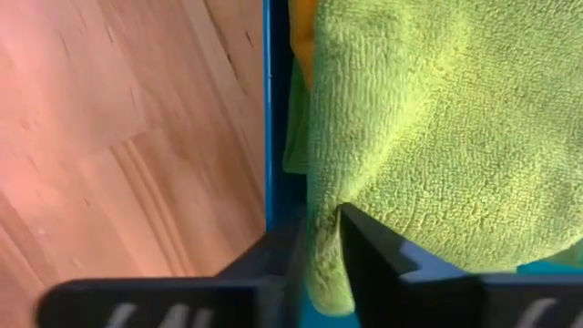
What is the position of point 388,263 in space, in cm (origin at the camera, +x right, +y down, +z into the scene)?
(2.0, 2.1, 6.3)

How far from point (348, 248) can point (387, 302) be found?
2.8cm

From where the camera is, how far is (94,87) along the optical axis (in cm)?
13.7

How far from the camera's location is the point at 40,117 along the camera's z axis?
5.31 inches

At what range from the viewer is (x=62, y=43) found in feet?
0.43

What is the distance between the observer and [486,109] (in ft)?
0.44

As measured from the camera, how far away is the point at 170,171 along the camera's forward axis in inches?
5.90

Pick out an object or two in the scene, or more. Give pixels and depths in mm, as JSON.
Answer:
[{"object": "green towel", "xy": [428, 118], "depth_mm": 129}]

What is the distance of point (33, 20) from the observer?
0.13 meters

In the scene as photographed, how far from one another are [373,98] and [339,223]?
47 millimetres

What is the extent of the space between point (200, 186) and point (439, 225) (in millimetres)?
115

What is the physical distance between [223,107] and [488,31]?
130mm

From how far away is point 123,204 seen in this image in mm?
148

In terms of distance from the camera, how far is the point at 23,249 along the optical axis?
0.469 feet

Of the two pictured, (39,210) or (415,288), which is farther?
(39,210)

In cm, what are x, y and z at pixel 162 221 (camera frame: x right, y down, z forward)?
(-6.9, 3.0, 15.4)

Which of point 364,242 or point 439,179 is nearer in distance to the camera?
point 364,242

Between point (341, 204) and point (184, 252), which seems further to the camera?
point (184, 252)
